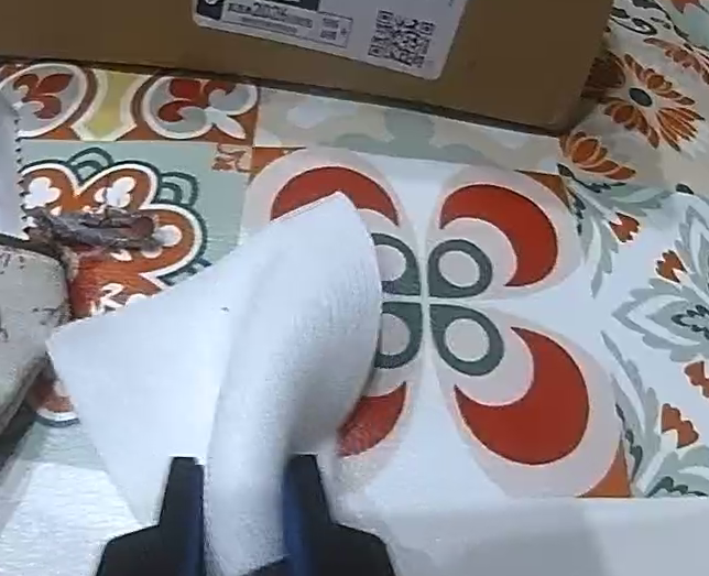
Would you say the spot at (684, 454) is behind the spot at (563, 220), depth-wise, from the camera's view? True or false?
False
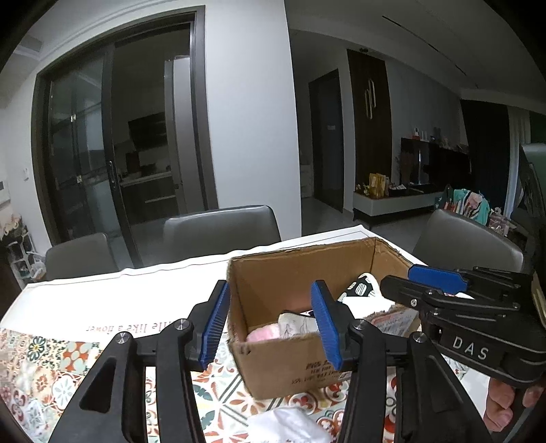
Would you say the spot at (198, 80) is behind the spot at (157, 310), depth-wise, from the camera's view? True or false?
True
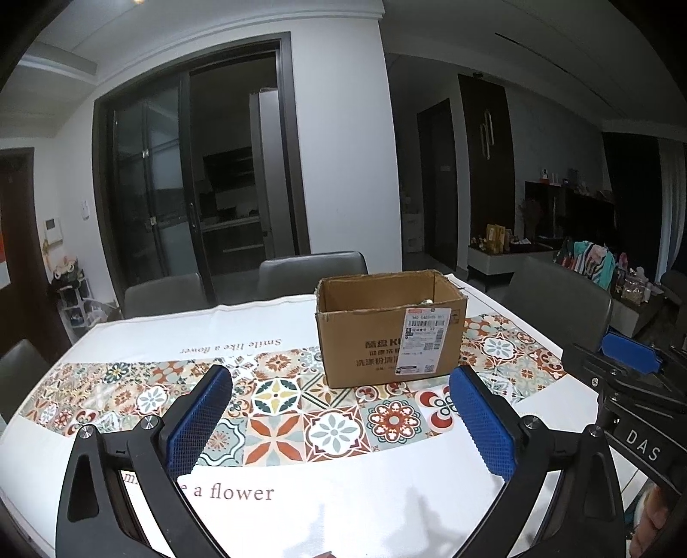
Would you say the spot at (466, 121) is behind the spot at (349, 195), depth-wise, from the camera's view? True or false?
True
